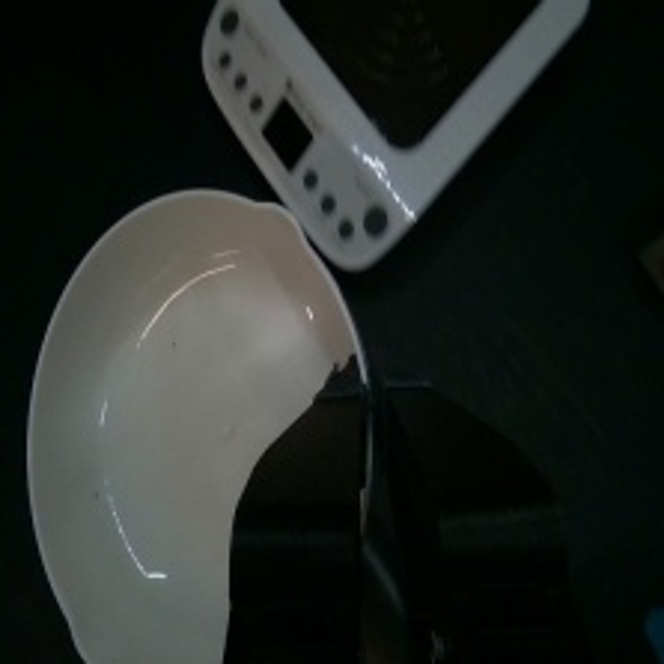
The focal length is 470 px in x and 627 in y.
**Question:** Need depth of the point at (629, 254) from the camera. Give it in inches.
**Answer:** 9.6 in from the camera.

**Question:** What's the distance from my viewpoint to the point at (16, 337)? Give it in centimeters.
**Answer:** Around 28.1 cm.

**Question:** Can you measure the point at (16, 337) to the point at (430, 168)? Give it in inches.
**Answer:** It comes to 9.8 in.

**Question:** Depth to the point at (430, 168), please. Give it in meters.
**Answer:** It's roughly 0.228 m from the lens.

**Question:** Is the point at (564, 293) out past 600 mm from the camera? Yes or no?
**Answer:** No.

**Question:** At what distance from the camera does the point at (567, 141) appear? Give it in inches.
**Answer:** The point at (567, 141) sits about 10.0 in away.

